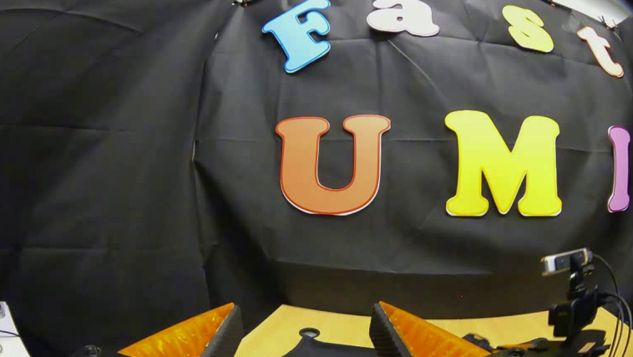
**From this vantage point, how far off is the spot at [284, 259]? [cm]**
72.0 centimeters

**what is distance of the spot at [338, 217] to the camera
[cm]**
68.3 centimeters

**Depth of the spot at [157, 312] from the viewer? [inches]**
23.5 inches

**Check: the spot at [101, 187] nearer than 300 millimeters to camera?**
nope

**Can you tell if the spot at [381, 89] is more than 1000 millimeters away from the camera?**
nope

